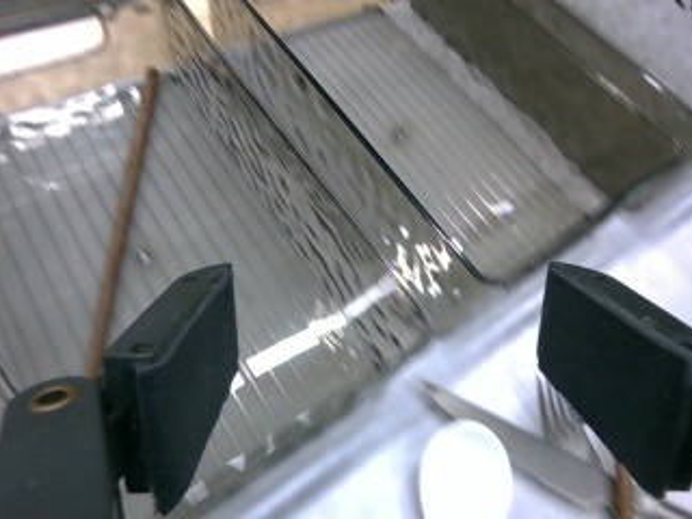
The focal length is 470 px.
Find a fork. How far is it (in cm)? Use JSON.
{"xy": [563, 422], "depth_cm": 24.3}
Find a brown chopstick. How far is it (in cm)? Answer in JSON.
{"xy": [126, 223], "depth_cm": 26.0}
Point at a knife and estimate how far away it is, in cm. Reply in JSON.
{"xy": [530, 448], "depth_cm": 23.0}
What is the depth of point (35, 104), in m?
0.29
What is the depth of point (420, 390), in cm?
24.4
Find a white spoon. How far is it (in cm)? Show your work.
Pixel: (461, 468)
Edges: (418, 469), (511, 469)
Size in pixels = 511 - 418 = 93 px
True size ~ 4.3 cm
Depth = focal length * true size / size in pixels = 470 * 4.3 / 93 = 21.7 cm
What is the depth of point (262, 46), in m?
0.26
